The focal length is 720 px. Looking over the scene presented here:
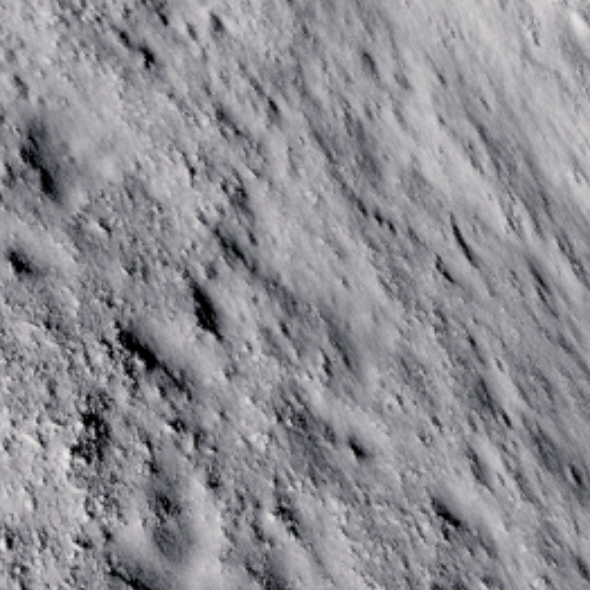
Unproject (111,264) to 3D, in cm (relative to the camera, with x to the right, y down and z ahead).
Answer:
(-192, -32, 751)

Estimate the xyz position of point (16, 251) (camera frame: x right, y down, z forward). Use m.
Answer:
(-2.67, -0.43, 6.91)

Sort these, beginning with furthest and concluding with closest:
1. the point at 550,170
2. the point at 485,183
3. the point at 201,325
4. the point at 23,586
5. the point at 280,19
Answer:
the point at 550,170, the point at 485,183, the point at 280,19, the point at 201,325, the point at 23,586

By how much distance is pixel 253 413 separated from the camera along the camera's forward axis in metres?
7.59

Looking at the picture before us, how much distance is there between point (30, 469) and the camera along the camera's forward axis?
5.88 metres

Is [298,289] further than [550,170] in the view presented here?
No

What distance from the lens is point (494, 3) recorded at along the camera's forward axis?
1918 cm

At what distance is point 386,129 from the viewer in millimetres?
12686

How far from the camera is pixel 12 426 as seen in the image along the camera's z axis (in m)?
5.98

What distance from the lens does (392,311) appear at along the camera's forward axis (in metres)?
10.0

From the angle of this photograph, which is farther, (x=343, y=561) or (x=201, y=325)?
(x=201, y=325)

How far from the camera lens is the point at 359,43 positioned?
13582 mm

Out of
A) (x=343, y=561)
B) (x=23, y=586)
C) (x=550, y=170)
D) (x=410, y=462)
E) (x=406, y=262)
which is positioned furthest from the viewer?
(x=550, y=170)

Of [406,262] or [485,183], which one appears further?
[485,183]

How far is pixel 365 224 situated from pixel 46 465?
625 cm

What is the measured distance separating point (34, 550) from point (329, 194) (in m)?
6.60

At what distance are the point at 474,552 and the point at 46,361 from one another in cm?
530

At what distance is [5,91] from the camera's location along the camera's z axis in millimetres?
7909

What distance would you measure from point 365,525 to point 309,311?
2663 millimetres

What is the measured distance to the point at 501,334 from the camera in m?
11.4

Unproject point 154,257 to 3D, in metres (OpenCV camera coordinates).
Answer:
(-1.55, -0.42, 7.93)

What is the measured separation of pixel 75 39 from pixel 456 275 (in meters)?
6.56

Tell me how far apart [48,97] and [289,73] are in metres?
4.62
